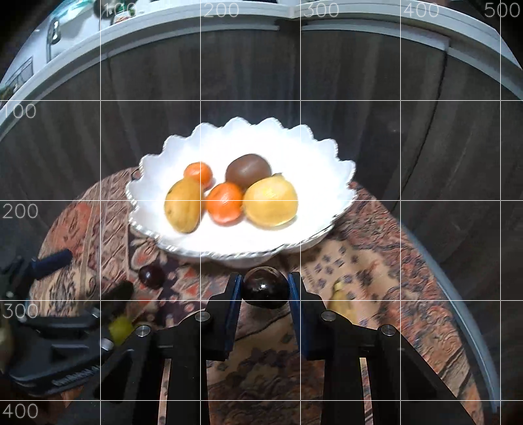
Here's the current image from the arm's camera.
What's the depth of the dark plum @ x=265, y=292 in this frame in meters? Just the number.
0.102
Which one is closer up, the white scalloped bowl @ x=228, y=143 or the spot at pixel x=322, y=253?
spot at pixel x=322, y=253
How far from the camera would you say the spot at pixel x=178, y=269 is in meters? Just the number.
0.210
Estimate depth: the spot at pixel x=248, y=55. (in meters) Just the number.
0.349
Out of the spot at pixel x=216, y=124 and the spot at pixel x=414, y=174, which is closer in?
spot at pixel x=414, y=174
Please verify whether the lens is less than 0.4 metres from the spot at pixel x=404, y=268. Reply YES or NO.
YES
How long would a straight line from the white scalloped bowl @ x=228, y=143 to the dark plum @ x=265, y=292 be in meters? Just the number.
0.290
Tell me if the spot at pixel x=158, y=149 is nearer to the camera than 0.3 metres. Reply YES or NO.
NO
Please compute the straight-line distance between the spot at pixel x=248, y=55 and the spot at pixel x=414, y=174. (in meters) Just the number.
0.435
